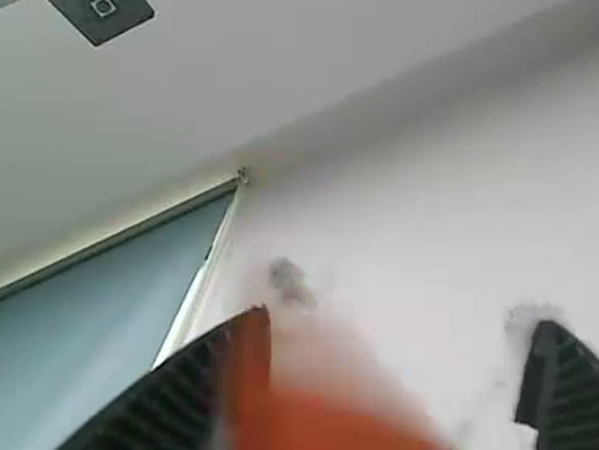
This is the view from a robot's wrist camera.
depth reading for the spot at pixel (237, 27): 1.38 m.
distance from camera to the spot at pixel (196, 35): 1.38 m.
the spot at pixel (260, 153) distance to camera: 1.61 m.
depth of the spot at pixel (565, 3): 1.37 m.
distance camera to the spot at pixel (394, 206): 1.22 m.
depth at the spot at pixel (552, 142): 1.14 m.
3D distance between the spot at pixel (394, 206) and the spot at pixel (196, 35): 0.52 m.
